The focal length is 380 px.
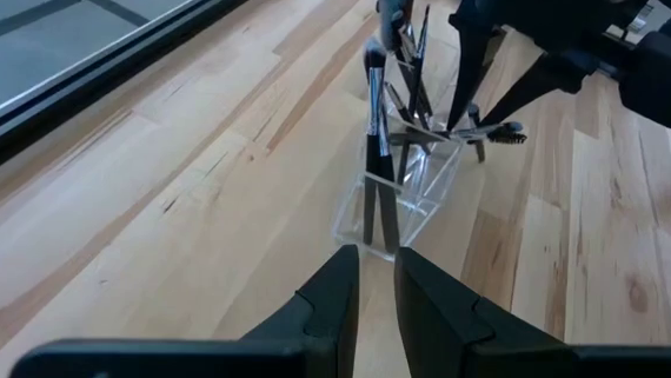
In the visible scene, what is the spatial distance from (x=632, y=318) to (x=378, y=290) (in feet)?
0.710

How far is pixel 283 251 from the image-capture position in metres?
0.268

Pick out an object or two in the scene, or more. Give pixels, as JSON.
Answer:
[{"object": "small clear plastic holder", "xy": [384, 214]}]

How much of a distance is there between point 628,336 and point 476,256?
132 mm

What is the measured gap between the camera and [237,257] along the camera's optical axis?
0.846 ft

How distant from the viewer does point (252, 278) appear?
0.825 ft

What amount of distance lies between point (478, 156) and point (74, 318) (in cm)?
34.5

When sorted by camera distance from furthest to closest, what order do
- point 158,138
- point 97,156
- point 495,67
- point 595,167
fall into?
point 495,67 → point 595,167 → point 158,138 → point 97,156

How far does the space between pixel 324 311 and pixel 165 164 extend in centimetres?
26.0

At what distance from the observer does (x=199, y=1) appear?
40.4 cm

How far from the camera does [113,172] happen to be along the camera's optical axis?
0.908 ft

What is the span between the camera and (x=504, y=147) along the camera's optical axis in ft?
1.283

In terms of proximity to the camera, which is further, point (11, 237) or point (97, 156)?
point (97, 156)

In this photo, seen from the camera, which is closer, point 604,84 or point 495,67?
point 495,67

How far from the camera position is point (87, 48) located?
1.539 metres

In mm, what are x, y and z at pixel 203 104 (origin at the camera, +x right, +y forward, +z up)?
(-115, 337, 73)

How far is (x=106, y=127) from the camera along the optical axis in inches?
11.78

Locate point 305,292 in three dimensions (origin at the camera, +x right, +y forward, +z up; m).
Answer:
(-0.006, 0.074, -0.020)
